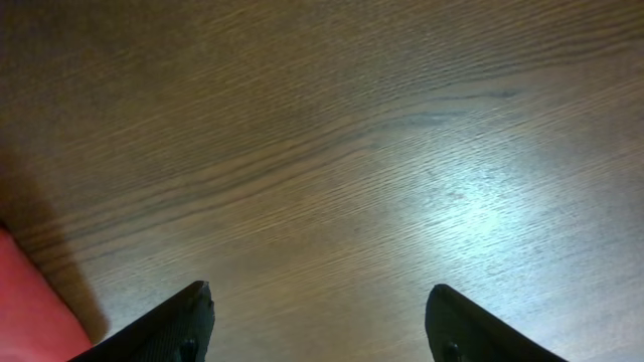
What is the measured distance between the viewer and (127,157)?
20.6 cm

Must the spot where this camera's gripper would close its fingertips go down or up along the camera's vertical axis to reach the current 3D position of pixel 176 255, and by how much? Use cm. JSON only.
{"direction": "down", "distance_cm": 2.0}

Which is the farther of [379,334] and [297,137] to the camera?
[379,334]

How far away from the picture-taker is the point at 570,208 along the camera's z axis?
0.253 metres

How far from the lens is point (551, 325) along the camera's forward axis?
298mm

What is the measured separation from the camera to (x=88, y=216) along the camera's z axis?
0.218 meters

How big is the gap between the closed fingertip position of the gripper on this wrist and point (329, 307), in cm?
18.4

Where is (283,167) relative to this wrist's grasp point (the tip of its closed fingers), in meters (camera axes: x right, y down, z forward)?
(-0.024, -0.043, 0.123)

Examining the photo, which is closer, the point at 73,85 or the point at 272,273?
the point at 73,85

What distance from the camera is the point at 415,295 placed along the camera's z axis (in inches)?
10.61

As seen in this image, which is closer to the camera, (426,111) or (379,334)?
(426,111)

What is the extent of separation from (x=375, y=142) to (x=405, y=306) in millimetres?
146

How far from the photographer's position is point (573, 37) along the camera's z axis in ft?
0.673

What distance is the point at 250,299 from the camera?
0.835ft

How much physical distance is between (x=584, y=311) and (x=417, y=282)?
0.559 ft

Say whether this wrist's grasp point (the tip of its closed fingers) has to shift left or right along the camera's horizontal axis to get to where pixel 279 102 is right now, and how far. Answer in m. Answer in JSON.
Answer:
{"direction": "left", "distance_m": 0.025}

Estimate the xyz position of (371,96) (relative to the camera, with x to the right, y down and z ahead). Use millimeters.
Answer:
(33, -53, 207)

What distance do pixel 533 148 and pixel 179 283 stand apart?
276 millimetres

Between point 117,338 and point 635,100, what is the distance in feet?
1.040

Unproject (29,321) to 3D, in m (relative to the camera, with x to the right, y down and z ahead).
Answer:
(-0.191, 0.093, 0.213)

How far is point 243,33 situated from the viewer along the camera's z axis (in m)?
0.187

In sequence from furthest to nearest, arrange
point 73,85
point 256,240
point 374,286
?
point 374,286 → point 256,240 → point 73,85

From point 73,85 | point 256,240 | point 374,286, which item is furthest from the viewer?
point 374,286

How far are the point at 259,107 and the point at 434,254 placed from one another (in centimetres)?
17.3

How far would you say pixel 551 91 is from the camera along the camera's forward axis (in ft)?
0.711

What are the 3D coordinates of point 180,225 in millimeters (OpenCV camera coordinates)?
(-96, 32, 226)

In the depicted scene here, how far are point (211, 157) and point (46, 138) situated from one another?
99 millimetres
